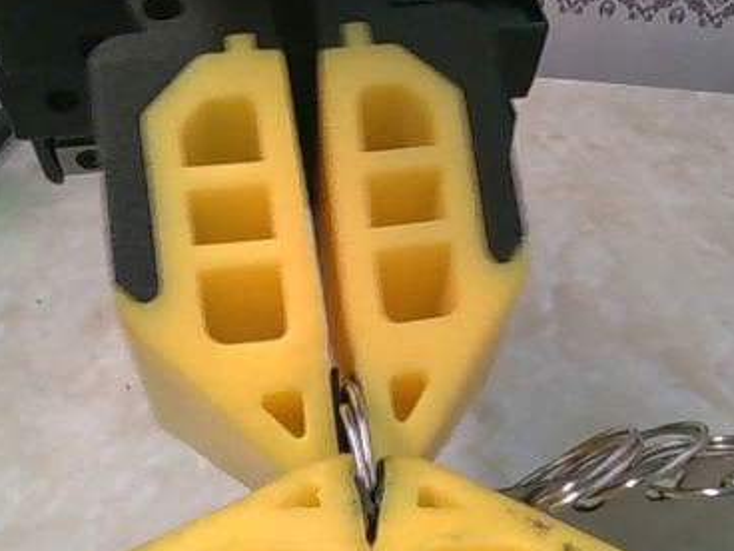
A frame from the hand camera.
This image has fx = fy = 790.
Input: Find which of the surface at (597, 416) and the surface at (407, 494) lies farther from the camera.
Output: the surface at (597, 416)
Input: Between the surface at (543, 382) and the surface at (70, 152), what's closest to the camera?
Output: the surface at (70, 152)
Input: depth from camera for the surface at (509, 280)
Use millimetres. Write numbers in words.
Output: one hundred five millimetres
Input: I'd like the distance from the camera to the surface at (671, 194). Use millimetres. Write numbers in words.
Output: four hundred sixty-eight millimetres
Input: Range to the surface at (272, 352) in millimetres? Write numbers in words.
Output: ninety-nine millimetres
